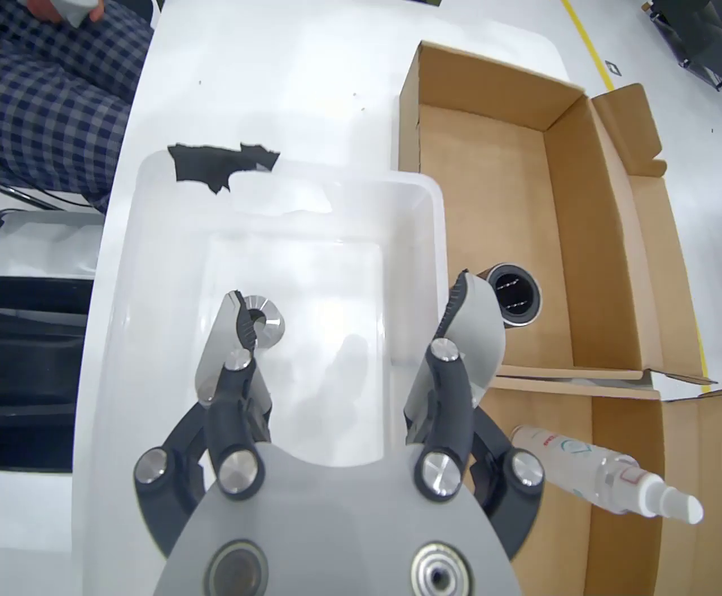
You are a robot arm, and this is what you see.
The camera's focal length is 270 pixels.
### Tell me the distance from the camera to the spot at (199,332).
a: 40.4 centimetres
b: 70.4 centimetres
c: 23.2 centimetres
c

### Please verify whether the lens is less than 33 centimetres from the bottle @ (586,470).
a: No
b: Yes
b

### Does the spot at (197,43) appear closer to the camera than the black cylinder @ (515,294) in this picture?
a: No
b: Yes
a

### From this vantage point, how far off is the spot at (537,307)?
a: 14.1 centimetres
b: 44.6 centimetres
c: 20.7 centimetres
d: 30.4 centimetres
c

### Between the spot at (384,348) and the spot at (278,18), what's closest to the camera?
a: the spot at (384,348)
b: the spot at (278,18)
a

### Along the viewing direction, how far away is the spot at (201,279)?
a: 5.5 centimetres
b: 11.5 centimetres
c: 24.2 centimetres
c

